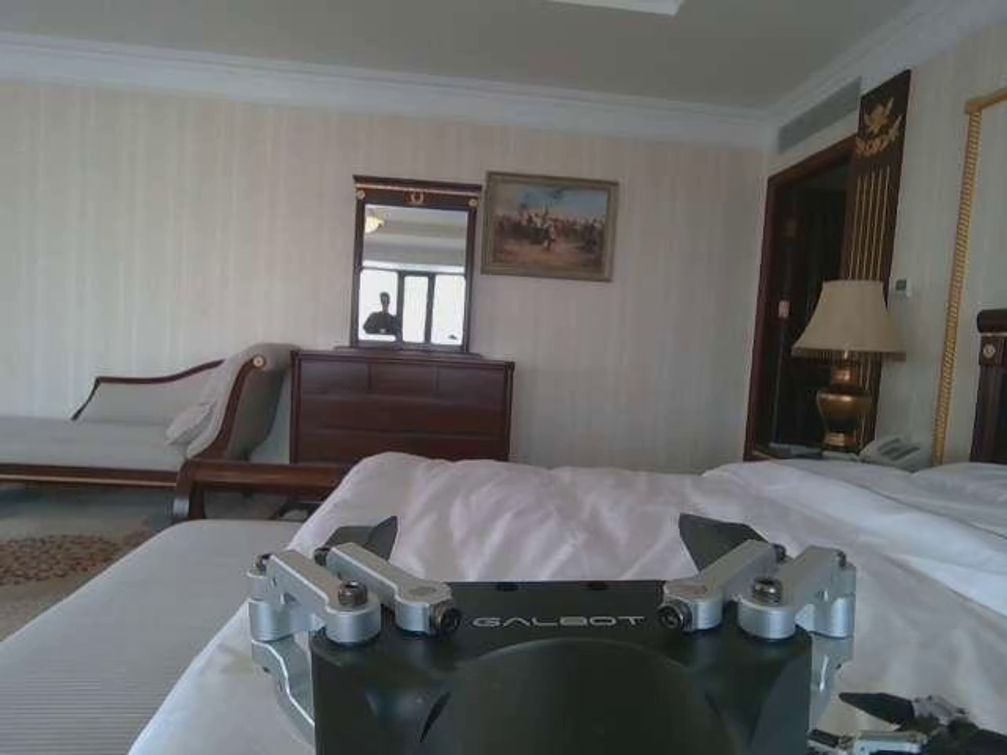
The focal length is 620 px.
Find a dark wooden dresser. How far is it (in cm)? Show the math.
Position in the image: (362, 401)
Opposite edges: (291, 409), (509, 409)
Size in the image = 509 - 291 = 218 px
Physical size: about 113.4 cm
Distance from the camera = focal length * physical size / size in the image = 620 * 113.4 / 218 = 322.5 cm
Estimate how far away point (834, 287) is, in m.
2.615
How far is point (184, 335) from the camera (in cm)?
361.6
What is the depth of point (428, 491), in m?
1.411
